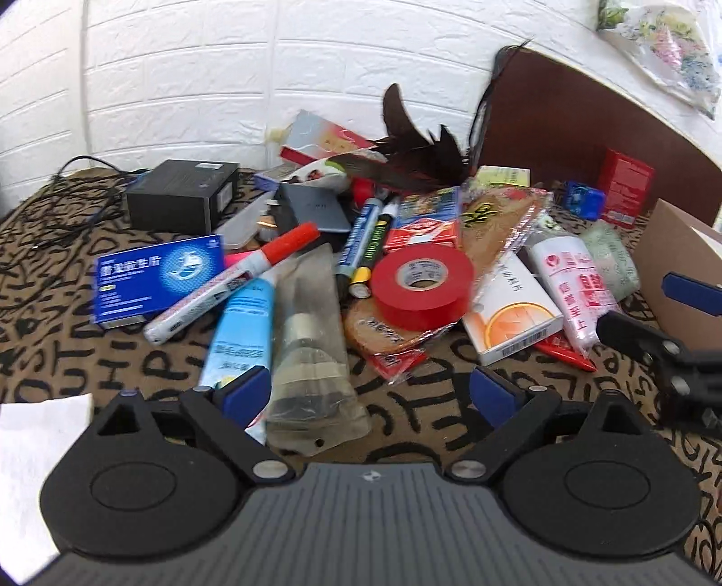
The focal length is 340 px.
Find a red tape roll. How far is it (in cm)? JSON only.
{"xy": [442, 269], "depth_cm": 23.6}
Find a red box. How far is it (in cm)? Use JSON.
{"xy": [625, 177], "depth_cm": 45.3}
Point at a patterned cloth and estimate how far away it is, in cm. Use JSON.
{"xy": [424, 412], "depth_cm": 19.6}
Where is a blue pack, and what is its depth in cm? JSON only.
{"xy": [136, 283], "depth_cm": 20.9}
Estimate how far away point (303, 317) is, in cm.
22.0
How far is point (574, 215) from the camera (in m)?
0.49
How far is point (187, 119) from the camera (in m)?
0.40
